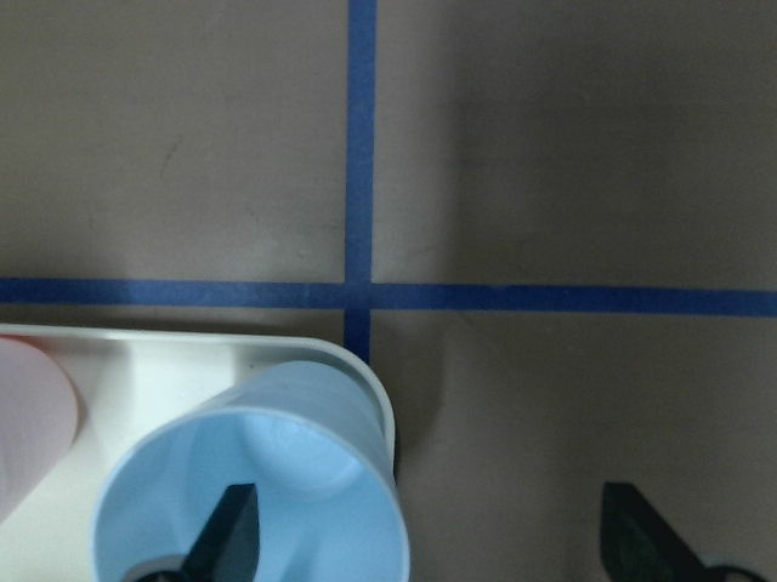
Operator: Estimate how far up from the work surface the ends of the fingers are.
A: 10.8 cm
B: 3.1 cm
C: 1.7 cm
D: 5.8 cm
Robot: D
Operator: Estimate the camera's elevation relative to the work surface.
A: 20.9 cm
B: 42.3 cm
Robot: A
